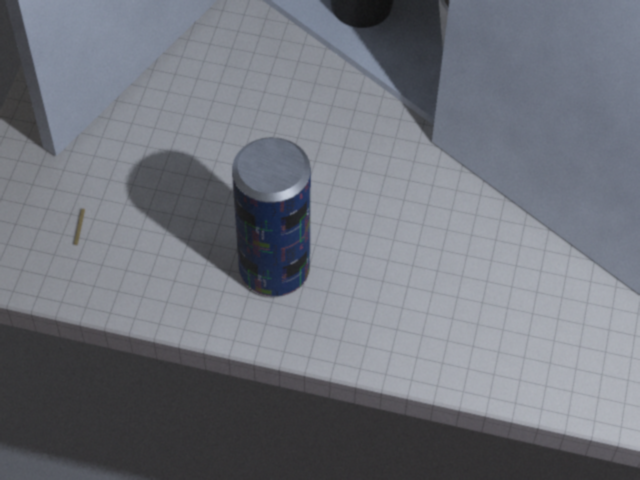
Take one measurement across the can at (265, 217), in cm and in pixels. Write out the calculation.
Real size ≈ 5.2 cm
Opposite edges: (235, 217), (310, 217)
Size in pixels = 310 − 235 = 75 px
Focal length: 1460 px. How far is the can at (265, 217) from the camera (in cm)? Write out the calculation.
Depth = focal length × real size / size in pixels = 1460 × 5.2 / 75 = 101.2 cm
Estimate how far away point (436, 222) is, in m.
1.112
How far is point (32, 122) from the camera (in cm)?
116.0
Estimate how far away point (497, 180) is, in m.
1.117
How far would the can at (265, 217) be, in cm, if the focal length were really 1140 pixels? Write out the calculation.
Depth = focal length × real size / size in pixels = 1140 × 5.2 / 75 = 79.0 cm
